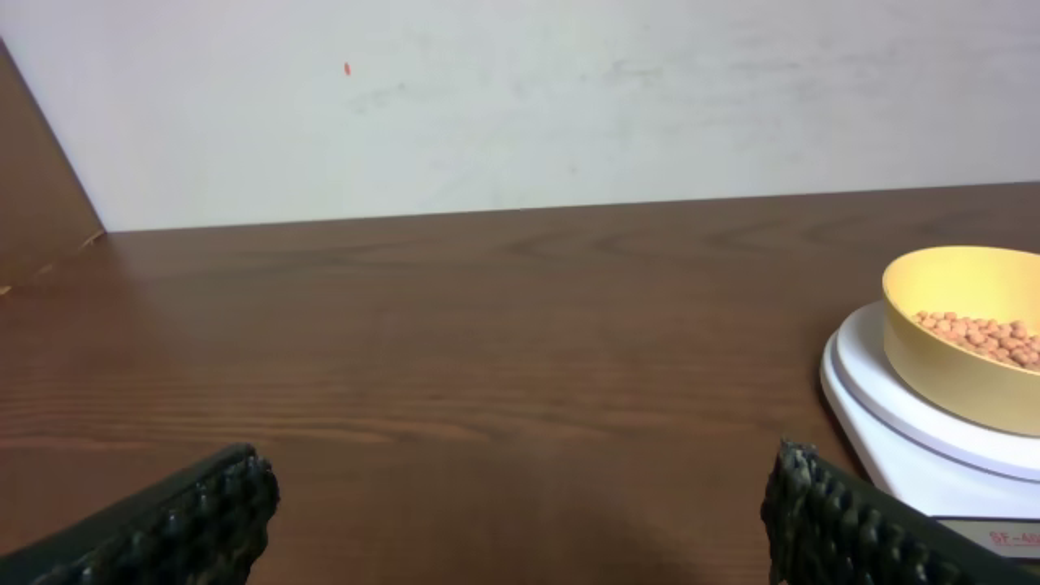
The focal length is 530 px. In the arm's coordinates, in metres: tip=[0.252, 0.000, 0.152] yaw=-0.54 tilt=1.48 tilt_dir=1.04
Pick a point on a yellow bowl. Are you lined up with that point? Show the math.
Yellow bowl: pixel (972, 281)
Where the gripper would land, going straight down: below the image
Offset right in the image ≈ 0.255 m
Offset up in the image ≈ 0.201 m
Image right, in the arm's axes = (cos(yaw), sin(yaw)) = (cos(-0.54), sin(-0.54)) = (0.858, -0.514)
Image up, in the arm's axes = (-sin(yaw), cos(yaw)) = (0.514, 0.858)
Move = offset right × image right + offset up × image up = 0.255 × (0.858, -0.514) + 0.201 × (0.514, 0.858) = (0.322, 0.041) m
Target = tip + move = (0.252, 0.000) + (0.322, 0.041) = (0.574, 0.041) m
Length of the move = √(0.322² + 0.041²) = 0.325 m
Lined up (within 0.02 m)? 0.325 ≥ 0.02, so no
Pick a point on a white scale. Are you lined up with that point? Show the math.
White scale: pixel (959, 468)
Where the gripper would land, going straight down: below the image
Offset right in the image ≈ 0.197 m
Offset up in the image ≈ 0.105 m
Image right, in the arm's axes = (cos(yaw), sin(yaw)) = (cos(-0.54), sin(-0.54)) = (0.858, -0.514)
Image up, in the arm's axes = (-sin(yaw), cos(yaw)) = (0.514, 0.858)
Move = offset right × image right + offset up × image up = 0.197 × (0.858, -0.514) + 0.105 × (0.514, 0.858) = (0.223, -0.011) m
Target = tip + move = (0.252, 0.000) + (0.223, -0.011) = (0.475, -0.011) m
Length of the move = √(0.223² + (-0.011)²) = 0.223 m
Lined up (within 0.02 m)? 0.223 ≥ 0.02, so no
